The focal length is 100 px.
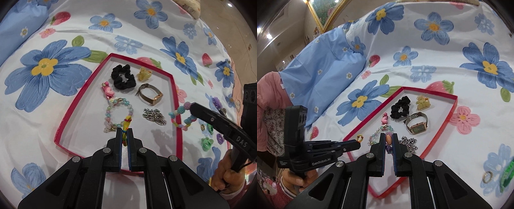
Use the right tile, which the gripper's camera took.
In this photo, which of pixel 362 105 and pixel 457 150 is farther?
pixel 362 105

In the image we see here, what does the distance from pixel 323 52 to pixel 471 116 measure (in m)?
0.995

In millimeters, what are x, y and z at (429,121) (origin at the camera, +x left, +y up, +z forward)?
(-103, -28, 228)

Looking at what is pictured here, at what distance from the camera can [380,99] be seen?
0.379 m

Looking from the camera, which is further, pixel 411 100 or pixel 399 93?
pixel 399 93

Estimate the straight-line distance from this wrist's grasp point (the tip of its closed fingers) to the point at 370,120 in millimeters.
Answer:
198

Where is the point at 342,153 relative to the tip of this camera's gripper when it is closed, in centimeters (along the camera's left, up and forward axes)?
(8.3, -4.2, 2.3)

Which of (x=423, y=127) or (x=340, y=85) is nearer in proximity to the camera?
(x=423, y=127)

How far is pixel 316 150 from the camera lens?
0.126m

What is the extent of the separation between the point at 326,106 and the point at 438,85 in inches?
24.36

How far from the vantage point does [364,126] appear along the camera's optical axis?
310 millimetres

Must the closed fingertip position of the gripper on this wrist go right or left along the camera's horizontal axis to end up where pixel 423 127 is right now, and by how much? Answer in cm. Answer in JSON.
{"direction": "right", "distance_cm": 7.9}

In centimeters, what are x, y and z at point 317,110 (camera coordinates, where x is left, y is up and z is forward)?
(44.3, -0.2, 51.1)

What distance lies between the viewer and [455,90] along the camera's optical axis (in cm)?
24.0

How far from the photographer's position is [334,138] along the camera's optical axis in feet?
1.037

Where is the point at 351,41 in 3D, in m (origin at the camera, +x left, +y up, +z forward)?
(0.285, 0.549, 0.611)

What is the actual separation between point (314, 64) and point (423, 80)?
2.601ft

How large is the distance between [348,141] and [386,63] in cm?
49.3

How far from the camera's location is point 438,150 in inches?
6.48

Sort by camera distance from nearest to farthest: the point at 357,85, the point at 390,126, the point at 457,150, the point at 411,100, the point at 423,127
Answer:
the point at 457,150 < the point at 423,127 < the point at 390,126 < the point at 411,100 < the point at 357,85

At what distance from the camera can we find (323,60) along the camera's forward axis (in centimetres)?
62.4

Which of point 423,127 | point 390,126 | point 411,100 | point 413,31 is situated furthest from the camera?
point 413,31

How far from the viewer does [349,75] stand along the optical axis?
1.991 ft

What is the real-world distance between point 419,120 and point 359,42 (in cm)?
68.5

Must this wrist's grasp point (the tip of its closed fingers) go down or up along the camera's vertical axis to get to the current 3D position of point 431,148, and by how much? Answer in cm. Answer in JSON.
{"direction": "down", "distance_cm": 4.0}

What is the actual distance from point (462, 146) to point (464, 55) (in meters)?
0.379

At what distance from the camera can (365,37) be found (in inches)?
20.40
